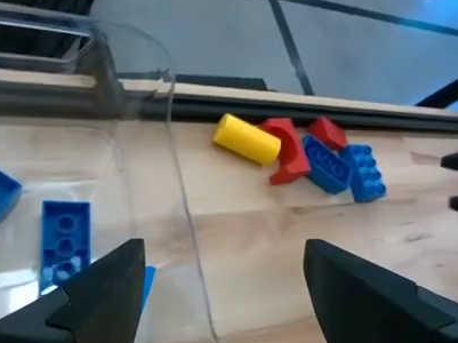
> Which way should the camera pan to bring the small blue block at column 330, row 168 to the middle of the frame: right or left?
right
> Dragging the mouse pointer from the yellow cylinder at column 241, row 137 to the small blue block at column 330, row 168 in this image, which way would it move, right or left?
right
